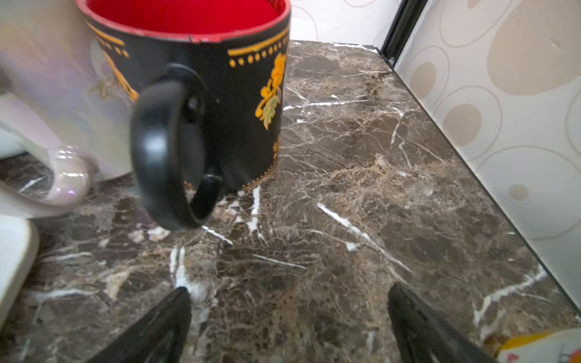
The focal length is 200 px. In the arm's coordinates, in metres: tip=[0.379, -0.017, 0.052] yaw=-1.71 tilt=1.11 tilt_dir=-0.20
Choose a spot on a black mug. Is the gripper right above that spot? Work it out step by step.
Black mug: at (202, 83)
Where the gripper would land: (280, 308)
Offset right in the image: about -0.044 m
Offset up in the image: about 0.072 m
Image right, in the arm's axes = (cos(yaw), sin(yaw)) = (cos(-1.71), sin(-1.71)) = (-0.139, -0.990)
Image up, in the arm's axes = (-sin(yaw), cos(yaw)) = (0.990, -0.139)
Move = offset right * image right + offset up * image up = -0.044 * (-0.139, -0.990) + 0.072 * (0.990, -0.139) = (0.077, 0.034) m
New position = tip + move = (0.379, -0.017) + (0.077, 0.034) = (0.456, 0.017) m
Length of the move = sqrt(0.077^2 + 0.034^2) = 0.084 m
Lined up (within 0.02 m)? 0.084 >= 0.02, so no
